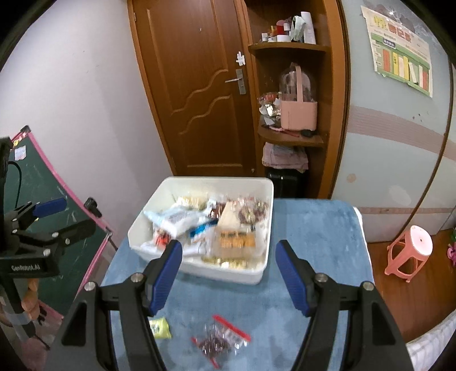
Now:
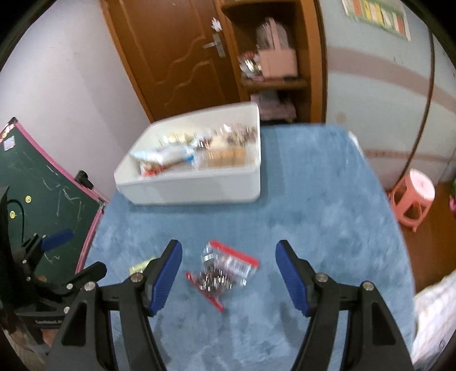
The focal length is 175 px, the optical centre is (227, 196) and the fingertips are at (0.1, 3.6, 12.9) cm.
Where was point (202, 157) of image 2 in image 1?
[213, 233]
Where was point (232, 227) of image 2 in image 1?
[233, 305]
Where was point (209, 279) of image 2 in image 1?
[210, 343]
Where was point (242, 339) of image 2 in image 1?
out of view
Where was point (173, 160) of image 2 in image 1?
[185, 230]
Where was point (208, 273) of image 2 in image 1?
[209, 339]
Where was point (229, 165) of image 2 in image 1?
[238, 254]
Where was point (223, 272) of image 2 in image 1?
[222, 341]
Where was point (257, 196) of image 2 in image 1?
[259, 281]
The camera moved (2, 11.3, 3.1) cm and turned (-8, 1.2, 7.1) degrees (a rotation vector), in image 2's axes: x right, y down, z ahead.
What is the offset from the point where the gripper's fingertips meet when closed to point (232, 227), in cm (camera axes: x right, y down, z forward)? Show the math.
Match in image 1: (233, 305)
Lens distortion: too large to triangulate
Estimated depth ~ 28.1 cm
Right of the camera = (x - centre x) * depth / focal length = (232 - 227) * 28.1 / 175 = 0.8 cm
Down from the camera = (y - centre y) * depth / focal length = (227 - 196) * 28.1 / 175 = 5.0 cm
From the fingertips = (right, down, depth) - fingertips = (0.8, 5.0, 28.1) - (0.1, 3.6, 12.9) = (0.7, 1.4, 15.2) cm
Between the fingers? no
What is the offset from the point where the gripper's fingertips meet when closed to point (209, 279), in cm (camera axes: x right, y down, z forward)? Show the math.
Match in image 1: (210, 343)
Lens distortion: too large to triangulate
Estimated depth ~ 22.0 cm
Right of the camera ~ -2.5 cm
Down from the camera ~ 11.4 cm
From the fingertips = (right, down, depth) - fingertips = (-2.5, 11.4, 22.0) - (0.1, 3.6, 12.9) = (-2.6, 7.8, 9.1) cm
Between the fingers? no
